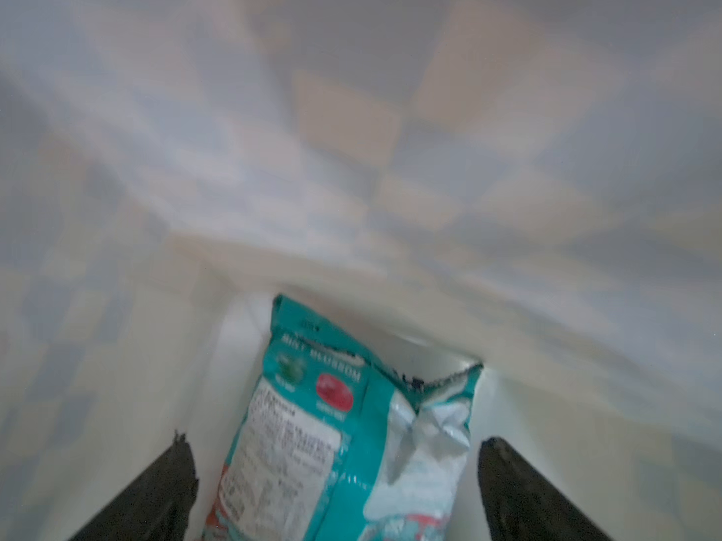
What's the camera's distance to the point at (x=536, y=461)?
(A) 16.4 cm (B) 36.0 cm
A
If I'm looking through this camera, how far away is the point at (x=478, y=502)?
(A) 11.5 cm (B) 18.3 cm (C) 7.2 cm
B
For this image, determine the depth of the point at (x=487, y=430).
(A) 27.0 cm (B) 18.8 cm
B
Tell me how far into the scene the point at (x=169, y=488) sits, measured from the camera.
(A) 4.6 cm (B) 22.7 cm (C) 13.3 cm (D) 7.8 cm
D
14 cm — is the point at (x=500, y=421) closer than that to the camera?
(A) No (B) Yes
A
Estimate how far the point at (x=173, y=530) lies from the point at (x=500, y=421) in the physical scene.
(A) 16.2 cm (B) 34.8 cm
A
